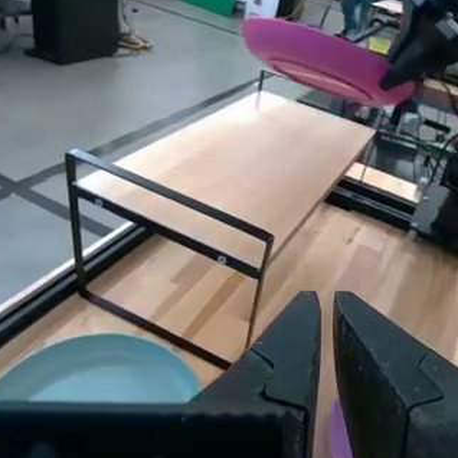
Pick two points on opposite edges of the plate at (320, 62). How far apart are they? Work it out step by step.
True size ≈ 18.0 cm
Edges: (242, 31), (411, 95)
Size in the image = √((411 - 242)² + (95 - 31)²) = 181 px
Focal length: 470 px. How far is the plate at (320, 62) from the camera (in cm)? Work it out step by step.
Depth = focal length × true size / size in the image = 470 × 18.0 / 181 = 46.7 cm
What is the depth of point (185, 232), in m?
0.401
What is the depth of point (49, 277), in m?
0.505
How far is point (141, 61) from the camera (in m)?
3.938
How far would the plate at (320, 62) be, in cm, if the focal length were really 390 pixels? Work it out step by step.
Depth = focal length × true size / size in the image = 390 × 18.0 / 181 = 38.8 cm
